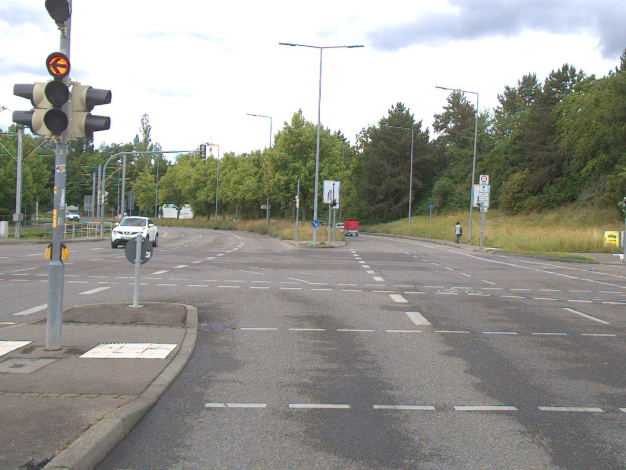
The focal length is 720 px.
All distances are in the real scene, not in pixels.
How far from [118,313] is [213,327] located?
152cm

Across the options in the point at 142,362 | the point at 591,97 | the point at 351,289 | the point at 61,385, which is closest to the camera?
the point at 61,385

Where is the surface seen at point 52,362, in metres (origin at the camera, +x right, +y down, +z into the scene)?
(-2.67, 1.24, 7.63)

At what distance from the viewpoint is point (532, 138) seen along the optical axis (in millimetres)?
69601

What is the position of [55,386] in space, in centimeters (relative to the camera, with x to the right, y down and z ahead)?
(-226, 127, 653)

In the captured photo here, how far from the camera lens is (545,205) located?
224 ft

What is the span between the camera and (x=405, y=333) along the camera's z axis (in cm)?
988

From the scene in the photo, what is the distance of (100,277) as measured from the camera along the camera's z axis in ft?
60.7

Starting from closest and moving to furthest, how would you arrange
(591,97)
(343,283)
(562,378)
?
(562,378) < (343,283) < (591,97)

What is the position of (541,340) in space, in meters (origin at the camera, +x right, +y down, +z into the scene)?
(3.01, 1.32, 9.42)

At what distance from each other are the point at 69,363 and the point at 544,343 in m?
5.68

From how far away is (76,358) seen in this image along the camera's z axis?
7798 millimetres

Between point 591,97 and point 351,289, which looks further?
point 591,97

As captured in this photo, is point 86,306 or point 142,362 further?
point 86,306

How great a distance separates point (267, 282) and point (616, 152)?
152 feet

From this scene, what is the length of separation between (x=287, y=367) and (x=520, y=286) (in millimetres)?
11650

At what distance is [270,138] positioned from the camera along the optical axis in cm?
7268

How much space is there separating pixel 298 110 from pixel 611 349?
56.0 meters

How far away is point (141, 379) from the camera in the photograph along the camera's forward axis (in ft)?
22.3

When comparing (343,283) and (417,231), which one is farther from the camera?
(417,231)

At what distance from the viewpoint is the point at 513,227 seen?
57685 mm

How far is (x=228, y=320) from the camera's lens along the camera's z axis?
11014 millimetres

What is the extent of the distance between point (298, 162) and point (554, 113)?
25.0 m
